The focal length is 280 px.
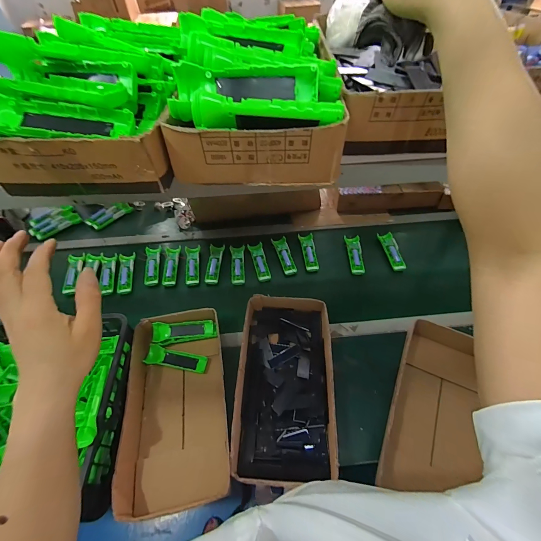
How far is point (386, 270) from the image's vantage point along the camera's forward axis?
961 millimetres

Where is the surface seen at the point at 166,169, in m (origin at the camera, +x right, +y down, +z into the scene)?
(-0.129, -0.125, 0.351)

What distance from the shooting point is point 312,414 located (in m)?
0.66

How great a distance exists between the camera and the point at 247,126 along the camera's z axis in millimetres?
338

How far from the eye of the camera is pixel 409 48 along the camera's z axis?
0.917 feet

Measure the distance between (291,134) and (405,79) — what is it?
278mm

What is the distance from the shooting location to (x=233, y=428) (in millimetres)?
613

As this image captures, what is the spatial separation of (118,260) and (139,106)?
737 millimetres

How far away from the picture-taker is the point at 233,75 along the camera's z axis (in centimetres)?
32.2

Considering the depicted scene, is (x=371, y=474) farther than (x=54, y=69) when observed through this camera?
Yes

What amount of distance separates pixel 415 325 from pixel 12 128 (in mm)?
877

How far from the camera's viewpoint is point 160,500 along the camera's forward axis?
1.968ft

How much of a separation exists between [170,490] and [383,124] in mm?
800

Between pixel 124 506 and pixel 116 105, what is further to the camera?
pixel 124 506

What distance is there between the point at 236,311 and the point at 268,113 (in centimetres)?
67.5

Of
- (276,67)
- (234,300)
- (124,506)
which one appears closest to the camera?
(276,67)

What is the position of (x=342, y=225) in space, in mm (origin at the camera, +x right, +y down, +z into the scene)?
(277, -174, 1082)

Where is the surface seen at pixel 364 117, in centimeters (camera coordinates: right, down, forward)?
(12.1, -19.6, 36.1)

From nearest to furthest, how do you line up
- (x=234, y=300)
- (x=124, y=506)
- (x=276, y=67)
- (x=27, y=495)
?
(x=27, y=495) < (x=276, y=67) < (x=124, y=506) < (x=234, y=300)

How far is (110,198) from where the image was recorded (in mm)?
1173

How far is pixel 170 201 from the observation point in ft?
3.89

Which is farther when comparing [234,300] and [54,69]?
[234,300]

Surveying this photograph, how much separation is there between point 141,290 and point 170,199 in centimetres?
44.3
